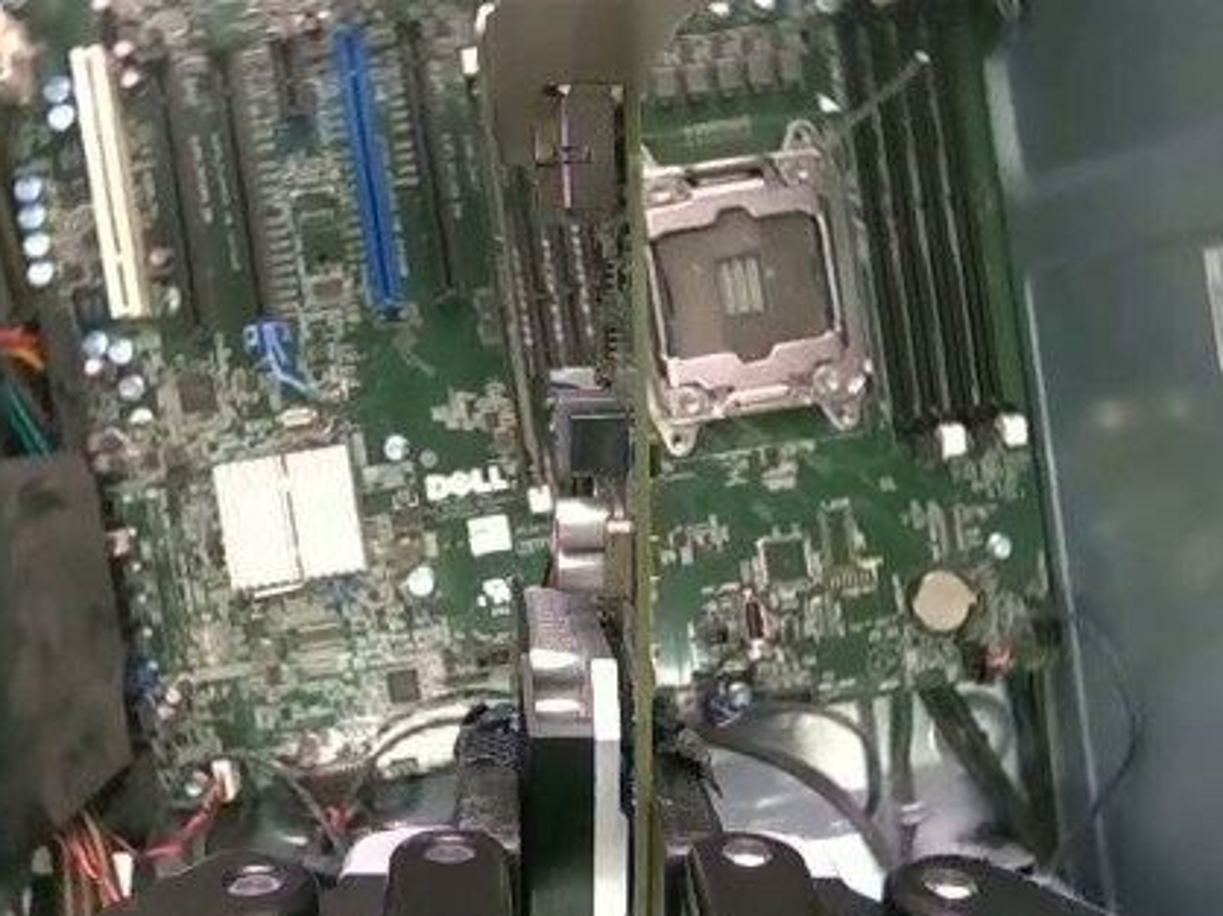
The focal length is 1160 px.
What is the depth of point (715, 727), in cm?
37.6
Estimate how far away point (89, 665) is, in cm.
33.1
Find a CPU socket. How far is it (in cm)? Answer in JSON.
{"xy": [753, 288], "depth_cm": 38.1}
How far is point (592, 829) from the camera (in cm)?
12.9
